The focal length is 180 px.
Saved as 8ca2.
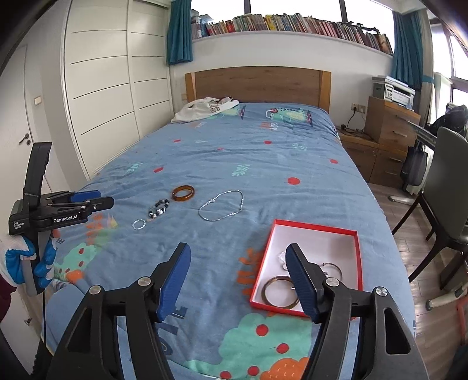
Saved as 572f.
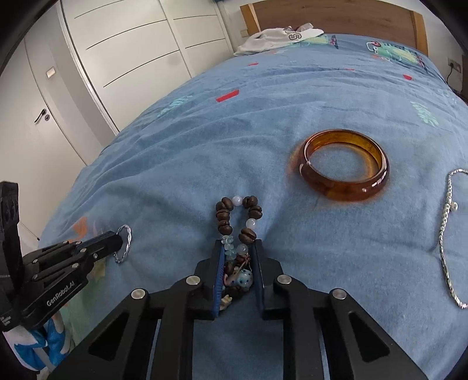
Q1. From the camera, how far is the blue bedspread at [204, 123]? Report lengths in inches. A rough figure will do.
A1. roughly 9 in

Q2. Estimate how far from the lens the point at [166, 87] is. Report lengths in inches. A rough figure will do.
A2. roughly 39 in

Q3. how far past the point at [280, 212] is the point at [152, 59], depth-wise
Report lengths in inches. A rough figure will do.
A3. roughly 27 in

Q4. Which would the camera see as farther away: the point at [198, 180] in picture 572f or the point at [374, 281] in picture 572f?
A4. the point at [198, 180] in picture 572f

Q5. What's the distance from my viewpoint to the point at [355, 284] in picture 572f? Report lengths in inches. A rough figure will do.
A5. roughly 3 in

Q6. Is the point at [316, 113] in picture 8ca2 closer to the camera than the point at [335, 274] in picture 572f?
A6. nope

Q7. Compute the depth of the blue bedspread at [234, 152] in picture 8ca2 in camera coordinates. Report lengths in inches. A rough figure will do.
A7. roughly 32 in

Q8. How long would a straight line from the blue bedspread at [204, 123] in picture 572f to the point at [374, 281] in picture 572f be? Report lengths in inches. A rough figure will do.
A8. roughly 10 in

